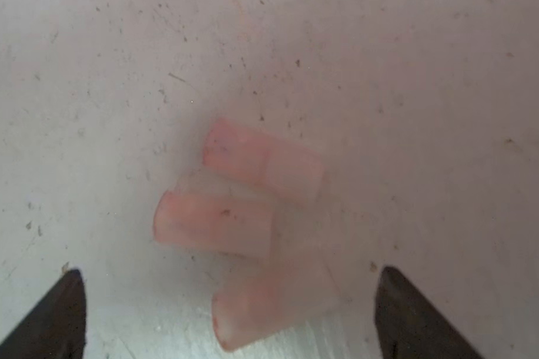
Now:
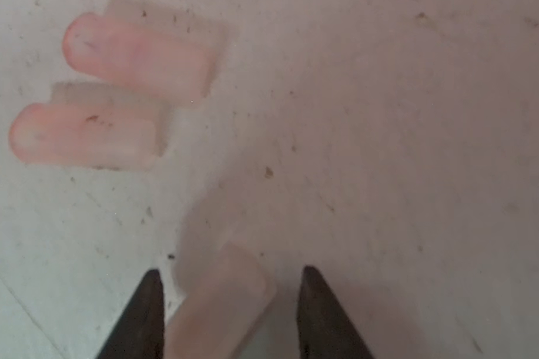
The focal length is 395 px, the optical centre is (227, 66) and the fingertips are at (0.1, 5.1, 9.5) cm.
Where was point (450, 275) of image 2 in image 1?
out of view
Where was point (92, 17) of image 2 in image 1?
[225, 125]
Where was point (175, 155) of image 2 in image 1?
[288, 245]
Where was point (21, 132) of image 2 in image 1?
[161, 218]
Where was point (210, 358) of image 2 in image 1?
out of view
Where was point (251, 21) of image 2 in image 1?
[357, 133]
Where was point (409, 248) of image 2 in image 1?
[502, 345]
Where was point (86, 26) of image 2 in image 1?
[222, 133]
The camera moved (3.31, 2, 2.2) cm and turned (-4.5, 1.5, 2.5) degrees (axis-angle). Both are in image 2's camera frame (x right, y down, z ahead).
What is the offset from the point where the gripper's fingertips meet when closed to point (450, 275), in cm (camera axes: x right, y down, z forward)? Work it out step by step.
Same point in image 1: out of view, so can't triangulate
Depth by eye ≈ 9.5 cm
Right of the camera ≈ 5.4 cm
Down from the camera ≈ 4.7 cm
Offset = (right, down, depth) - fingertips = (5.4, 4.7, 9.5) - (0.1, 5.1, 9.5) = (5.3, -0.4, 0.0) cm
Between the fingers? no
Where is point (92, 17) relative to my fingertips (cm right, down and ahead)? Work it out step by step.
Same point in image 1: (225, 125)
Lens distortion: small
Corrected for the turn = (225, 125) rotated by (4.5, -1.5, -2.5) degrees = (217, 94)
Disparity in x = 217 - 92 = 125 px
Pixels from centre = 217 - 227 = -10 px
Depth = (focal length · move right - pixels from centre · move ahead) / disparity = (395 · 3.31 - (-10) · 2.2) / 125 = (1307.45 - (-22)) / 125 = 1329.45 / 125 = 10.6 cm
Right of the camera = (x - centre x) · depth / focal length = (92 - 227) · 10.6 / 395 = -3.6 cm
Down from the camera = (y - centre y) · depth / focal length = (17 - 66) · 10.6 / 395 = -1.3 cm
Offset = (right, down, depth) - fingertips = (-3.6, -1.3, 10.6) - (0.1, 5.1, 9.5) = (-3.7, -6.4, 1.1) cm
Between the fingers? no
